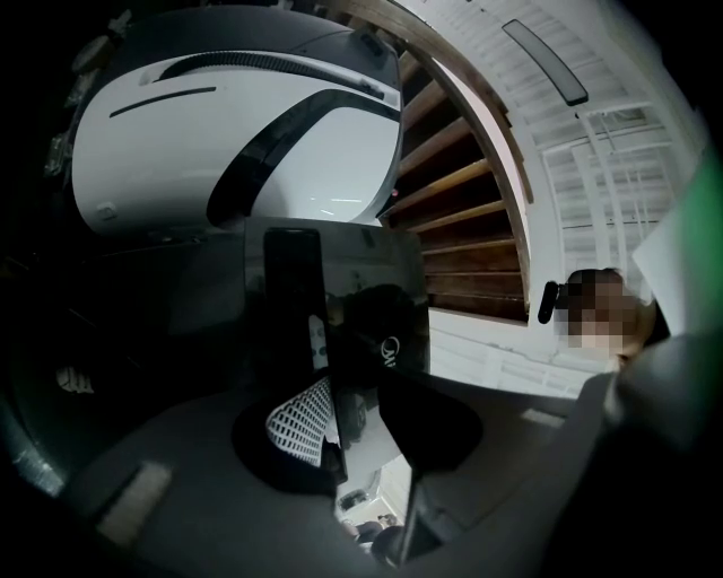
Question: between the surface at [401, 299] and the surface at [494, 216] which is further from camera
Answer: The surface at [494, 216] sits farther back.

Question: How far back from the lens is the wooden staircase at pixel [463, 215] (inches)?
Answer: It's 44.9 inches away.

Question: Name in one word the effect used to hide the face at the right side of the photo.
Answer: Pixelation

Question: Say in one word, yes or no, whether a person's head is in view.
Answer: Yes

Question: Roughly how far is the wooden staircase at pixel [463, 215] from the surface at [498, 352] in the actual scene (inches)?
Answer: It comes to 52.0 inches.

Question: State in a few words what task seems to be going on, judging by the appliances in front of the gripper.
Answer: Operating a coffee machine

